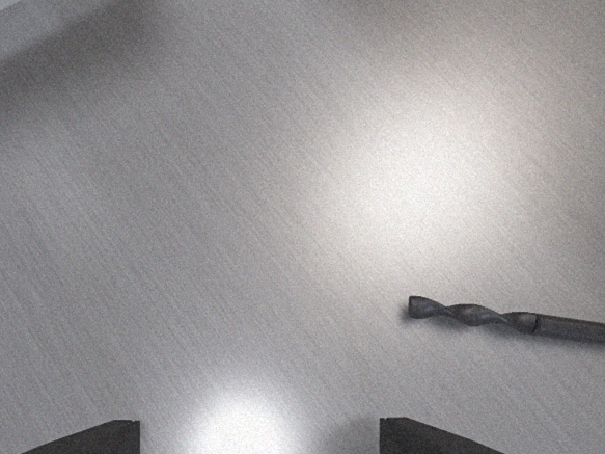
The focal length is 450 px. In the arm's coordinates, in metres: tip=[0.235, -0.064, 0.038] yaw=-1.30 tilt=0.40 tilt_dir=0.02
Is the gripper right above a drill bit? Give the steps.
Drill bit: at (512, 320)
Where the gripper would land: (257, 435)
Offset right in the picture ≈ 0.081 m
Offset up in the picture ≈ 0.034 m
Picture right, in the arm's axes = (cos(yaw), sin(yaw)) = (cos(-1.30), sin(-1.30)) = (0.267, -0.964)
Picture up, in the arm's axes = (-sin(yaw), cos(yaw)) = (0.964, 0.267)
Move = offset right × picture right + offset up × picture up = 0.081 × (0.267, -0.964) + 0.034 × (0.964, 0.267) = (0.054, -0.069) m
Goal = tip + move = (0.235, -0.064) + (0.054, -0.069) = (0.289, -0.133) m
Distance to move = √(0.054² + (-0.069)²) = 0.088 m
Lined up (within 0.02 m)? 0.088 ≥ 0.02, so no
